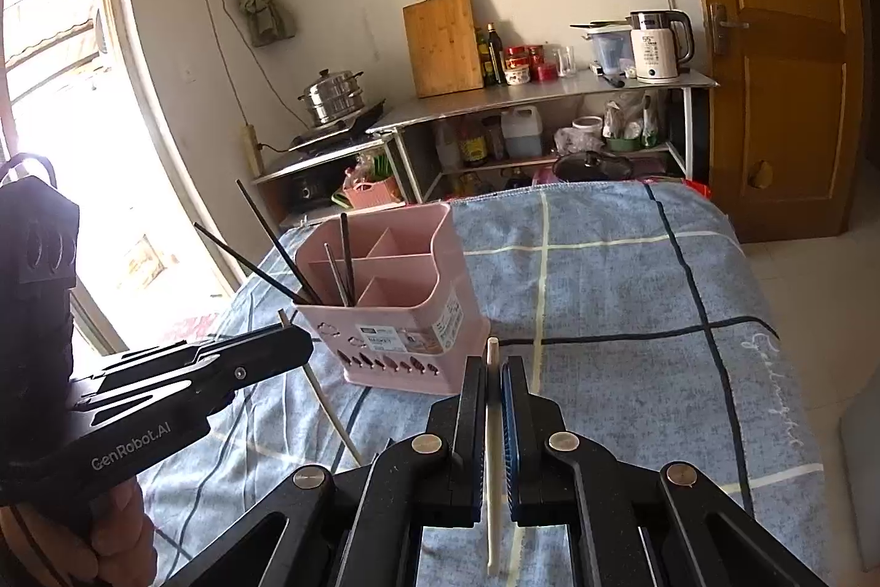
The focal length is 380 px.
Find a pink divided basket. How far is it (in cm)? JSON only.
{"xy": [415, 322], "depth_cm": 27.7}
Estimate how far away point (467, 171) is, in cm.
162.8
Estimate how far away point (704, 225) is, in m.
0.43
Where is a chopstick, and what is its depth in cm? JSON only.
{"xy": [295, 297], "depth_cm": 31.3}
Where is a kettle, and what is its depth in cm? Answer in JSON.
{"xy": [657, 53], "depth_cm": 93.2}
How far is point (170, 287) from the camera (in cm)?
252.4
